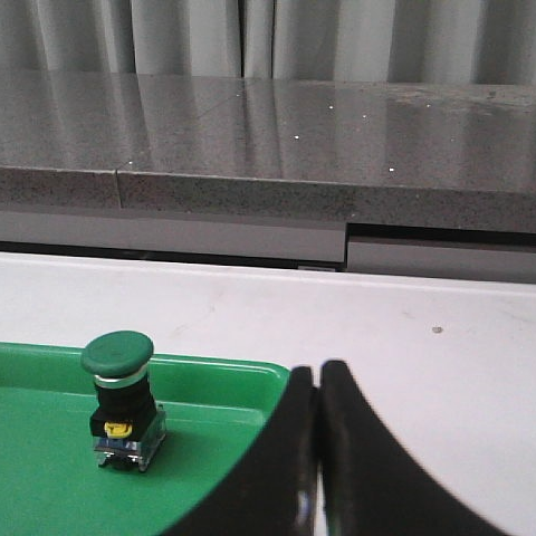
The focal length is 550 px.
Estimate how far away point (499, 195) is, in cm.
49.5
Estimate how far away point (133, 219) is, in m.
0.56
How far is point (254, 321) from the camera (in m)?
0.48
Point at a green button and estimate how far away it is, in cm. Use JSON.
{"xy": [117, 354], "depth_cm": 30.3}
